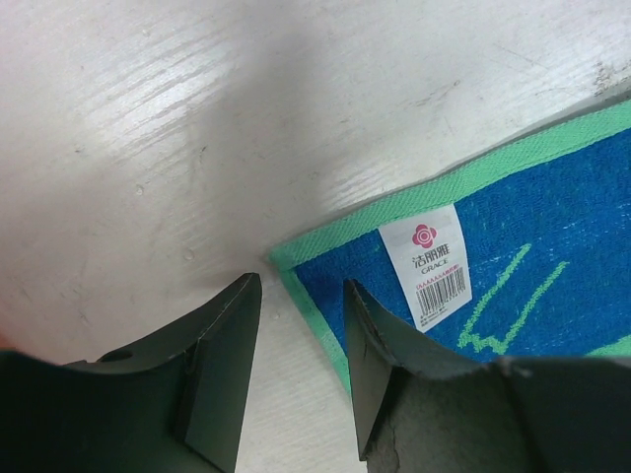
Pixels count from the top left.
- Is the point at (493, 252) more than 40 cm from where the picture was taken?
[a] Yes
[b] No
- b
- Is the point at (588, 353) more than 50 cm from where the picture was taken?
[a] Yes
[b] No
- b
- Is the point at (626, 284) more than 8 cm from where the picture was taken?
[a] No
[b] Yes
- b
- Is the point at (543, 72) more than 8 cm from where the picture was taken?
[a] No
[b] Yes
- b
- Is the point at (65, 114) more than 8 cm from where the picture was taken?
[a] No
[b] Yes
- b
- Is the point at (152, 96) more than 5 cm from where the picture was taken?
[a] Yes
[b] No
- a
